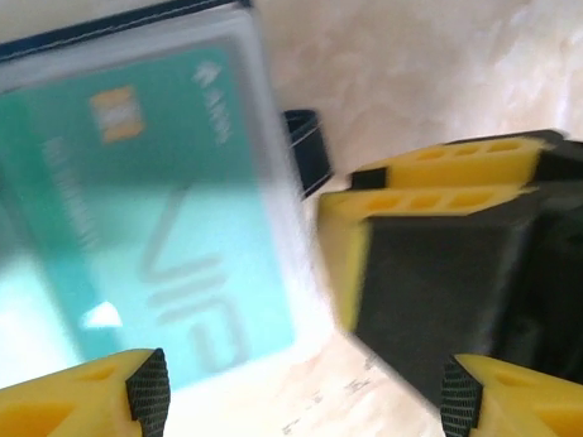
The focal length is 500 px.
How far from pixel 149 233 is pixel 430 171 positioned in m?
0.089

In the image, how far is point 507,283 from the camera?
0.107m

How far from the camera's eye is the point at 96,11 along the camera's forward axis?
0.401 feet

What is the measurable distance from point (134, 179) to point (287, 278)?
0.164 feet

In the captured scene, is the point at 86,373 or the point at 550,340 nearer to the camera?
the point at 86,373

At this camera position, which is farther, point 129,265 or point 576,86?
point 576,86

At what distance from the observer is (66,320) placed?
12.1 cm

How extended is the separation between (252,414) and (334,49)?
0.136m

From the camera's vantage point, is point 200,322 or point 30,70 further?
point 200,322

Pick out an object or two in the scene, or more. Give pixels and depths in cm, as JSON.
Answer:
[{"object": "teal-green credit card", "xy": [144, 229], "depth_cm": 12.1}]

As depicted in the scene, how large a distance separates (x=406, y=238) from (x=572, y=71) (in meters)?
0.236

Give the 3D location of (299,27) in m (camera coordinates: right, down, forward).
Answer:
(0.003, -0.063, 0.160)

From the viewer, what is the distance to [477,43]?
0.221 meters

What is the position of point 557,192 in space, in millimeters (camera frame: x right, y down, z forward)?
(59, -6, 109)

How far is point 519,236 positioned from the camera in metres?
0.102

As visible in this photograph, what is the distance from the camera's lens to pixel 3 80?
0.103 metres

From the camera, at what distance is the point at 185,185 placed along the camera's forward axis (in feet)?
0.399

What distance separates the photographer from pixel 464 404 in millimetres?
84
